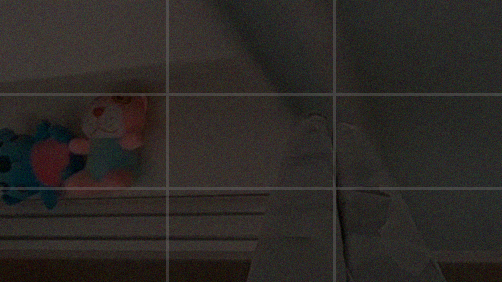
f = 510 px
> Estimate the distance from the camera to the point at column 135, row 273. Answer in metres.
0.962 m.
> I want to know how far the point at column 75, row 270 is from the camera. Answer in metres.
0.998 m.
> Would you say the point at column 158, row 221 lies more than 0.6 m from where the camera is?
Yes.
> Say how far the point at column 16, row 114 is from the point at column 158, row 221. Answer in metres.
0.393 m.
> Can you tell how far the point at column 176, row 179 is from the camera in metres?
0.906 m.
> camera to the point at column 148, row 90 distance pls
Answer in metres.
0.961 m.
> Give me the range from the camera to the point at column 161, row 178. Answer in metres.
0.914 m.
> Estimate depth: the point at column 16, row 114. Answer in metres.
1.051 m.
